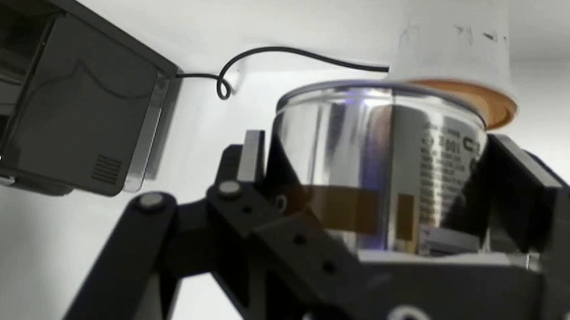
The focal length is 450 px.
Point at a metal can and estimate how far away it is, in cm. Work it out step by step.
Location: (378, 141)
Edge pixels: (373, 250), (381, 81)
Apparent size = √((381 - 373)² + (250 - 81)²) = 169 px
Actual size ≈ 5.0 cm
Distance from the camera = focal length × actual size / apparent size = 450 × 5.0 / 169 = 13.3 cm
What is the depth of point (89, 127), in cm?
64.2
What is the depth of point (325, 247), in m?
0.09
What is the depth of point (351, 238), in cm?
12.7
